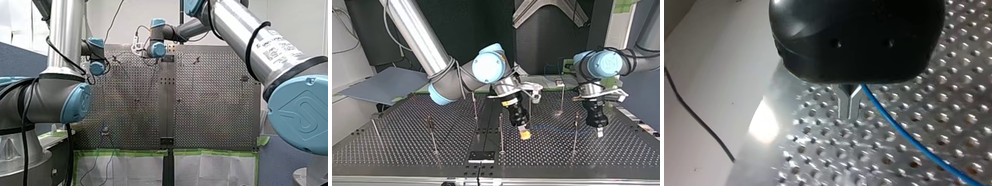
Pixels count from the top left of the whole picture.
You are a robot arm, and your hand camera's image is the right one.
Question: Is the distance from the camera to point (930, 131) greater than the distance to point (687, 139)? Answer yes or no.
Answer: no

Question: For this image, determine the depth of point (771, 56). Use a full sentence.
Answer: Along the camera's viewing axis, point (771, 56) is 1.51 m out.

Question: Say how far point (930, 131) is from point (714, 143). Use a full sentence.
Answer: Point (930, 131) and point (714, 143) are 1.27 m apart.

